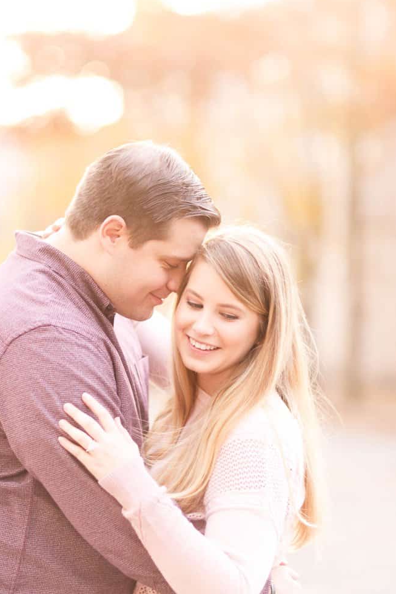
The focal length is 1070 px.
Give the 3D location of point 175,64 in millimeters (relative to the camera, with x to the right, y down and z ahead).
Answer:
(-369, -3845, 18005)

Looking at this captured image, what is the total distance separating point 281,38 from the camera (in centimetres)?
1780

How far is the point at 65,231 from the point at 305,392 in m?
0.70

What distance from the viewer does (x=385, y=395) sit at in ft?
84.0

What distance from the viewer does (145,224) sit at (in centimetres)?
248

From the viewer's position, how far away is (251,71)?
18002 millimetres

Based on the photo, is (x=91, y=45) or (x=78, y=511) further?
(x=91, y=45)

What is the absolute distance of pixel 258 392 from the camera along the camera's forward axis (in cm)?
250

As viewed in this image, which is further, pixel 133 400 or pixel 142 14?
pixel 142 14

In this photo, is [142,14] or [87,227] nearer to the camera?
[87,227]

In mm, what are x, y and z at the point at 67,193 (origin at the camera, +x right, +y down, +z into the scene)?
(-2936, -2331, 24390)

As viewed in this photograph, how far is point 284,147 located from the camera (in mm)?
23543

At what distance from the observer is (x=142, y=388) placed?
2.70 metres

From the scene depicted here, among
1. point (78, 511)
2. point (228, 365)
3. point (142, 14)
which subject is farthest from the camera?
point (142, 14)

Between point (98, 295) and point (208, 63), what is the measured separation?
15983mm

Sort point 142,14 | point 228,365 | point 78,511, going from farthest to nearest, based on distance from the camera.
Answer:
point 142,14
point 228,365
point 78,511

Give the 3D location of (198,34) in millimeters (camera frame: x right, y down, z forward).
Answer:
(3, -4204, 17467)

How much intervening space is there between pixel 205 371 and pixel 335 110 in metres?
18.1

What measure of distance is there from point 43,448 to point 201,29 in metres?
15.8

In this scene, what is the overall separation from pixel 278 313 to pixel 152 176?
0.45 m

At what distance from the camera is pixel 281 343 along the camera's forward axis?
2.58 meters

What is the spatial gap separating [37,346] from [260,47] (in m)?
16.1

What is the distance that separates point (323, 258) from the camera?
30.3 m
